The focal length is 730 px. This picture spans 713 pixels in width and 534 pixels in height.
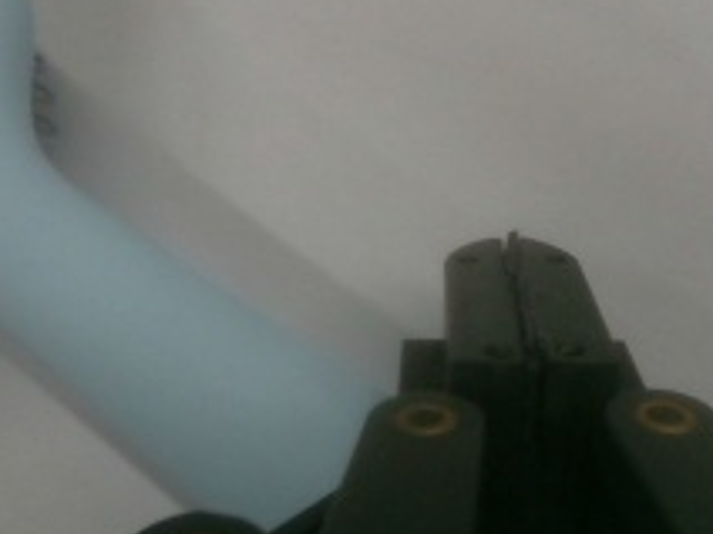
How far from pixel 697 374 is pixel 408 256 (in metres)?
0.057

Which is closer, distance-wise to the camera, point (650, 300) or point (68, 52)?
point (650, 300)

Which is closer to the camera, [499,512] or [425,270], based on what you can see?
[499,512]

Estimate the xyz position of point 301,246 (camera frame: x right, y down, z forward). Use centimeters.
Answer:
(-1.0, -0.4, 13.8)

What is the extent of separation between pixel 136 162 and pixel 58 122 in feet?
0.059

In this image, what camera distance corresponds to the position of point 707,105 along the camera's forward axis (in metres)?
0.141

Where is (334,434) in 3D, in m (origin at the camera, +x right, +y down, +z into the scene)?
(-0.002, 0.020, 0.088)

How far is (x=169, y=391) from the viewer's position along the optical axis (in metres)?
0.097

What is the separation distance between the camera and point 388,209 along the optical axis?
0.455 ft

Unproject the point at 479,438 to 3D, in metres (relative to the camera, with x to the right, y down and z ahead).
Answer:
(0.011, 0.016, 0.067)

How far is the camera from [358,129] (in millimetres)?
144

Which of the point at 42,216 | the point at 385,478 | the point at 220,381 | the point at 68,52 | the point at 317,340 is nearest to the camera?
the point at 385,478

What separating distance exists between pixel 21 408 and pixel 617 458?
0.342ft

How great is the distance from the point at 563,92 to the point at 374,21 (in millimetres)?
42

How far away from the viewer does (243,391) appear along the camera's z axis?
0.089 metres

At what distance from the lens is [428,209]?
0.138m

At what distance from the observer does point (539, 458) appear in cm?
7.8

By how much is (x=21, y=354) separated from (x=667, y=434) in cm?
11.1

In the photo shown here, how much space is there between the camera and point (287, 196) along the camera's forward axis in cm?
14.1

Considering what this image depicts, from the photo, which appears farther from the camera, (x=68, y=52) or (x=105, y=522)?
(x=68, y=52)

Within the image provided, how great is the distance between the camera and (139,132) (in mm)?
146

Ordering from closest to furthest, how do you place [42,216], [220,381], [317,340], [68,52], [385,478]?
[385,478] < [220,381] < [42,216] < [317,340] < [68,52]

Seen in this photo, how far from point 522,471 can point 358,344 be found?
0.185 feet
